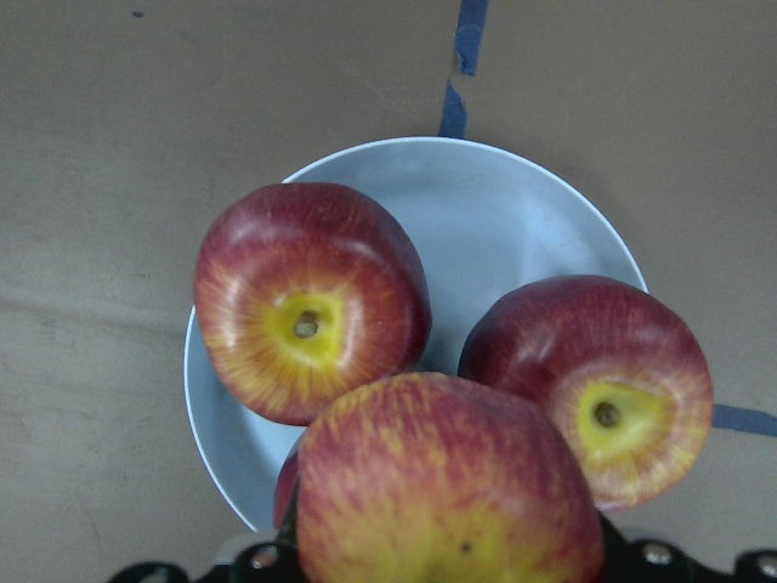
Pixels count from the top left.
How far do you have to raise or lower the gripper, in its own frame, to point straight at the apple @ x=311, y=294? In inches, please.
up by 2.2in
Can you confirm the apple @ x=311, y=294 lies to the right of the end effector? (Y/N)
N
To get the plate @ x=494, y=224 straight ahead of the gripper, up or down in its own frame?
up
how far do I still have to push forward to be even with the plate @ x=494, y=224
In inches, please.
2.7in
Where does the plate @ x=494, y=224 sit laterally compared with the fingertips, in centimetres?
right by 2.8cm
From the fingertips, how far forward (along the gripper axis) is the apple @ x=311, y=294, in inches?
0.2in
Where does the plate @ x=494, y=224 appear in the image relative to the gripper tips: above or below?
above
